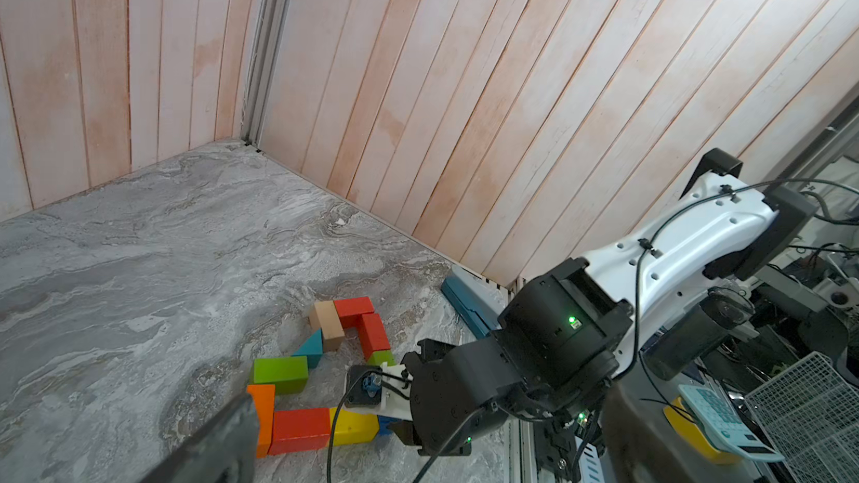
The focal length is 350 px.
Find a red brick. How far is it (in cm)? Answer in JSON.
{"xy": [374, 341], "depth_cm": 50.0}
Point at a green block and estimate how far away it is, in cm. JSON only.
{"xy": [281, 371], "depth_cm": 40.8}
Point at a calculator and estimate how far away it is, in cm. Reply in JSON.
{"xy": [714, 414], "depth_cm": 67.1}
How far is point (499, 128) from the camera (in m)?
0.738
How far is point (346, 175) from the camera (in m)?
0.842
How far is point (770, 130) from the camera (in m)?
0.652
